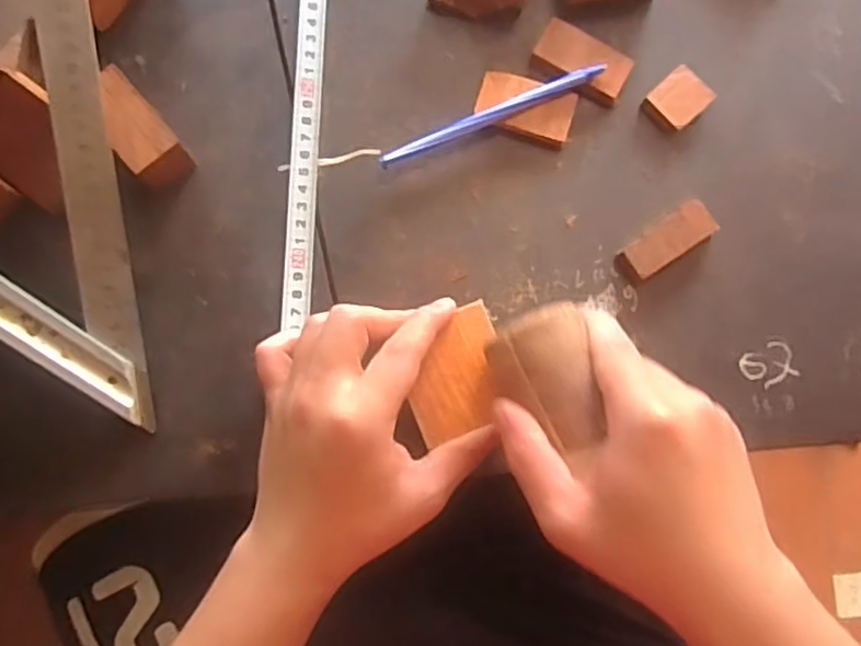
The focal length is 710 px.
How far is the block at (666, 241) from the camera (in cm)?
39.8
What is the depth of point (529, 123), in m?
0.400
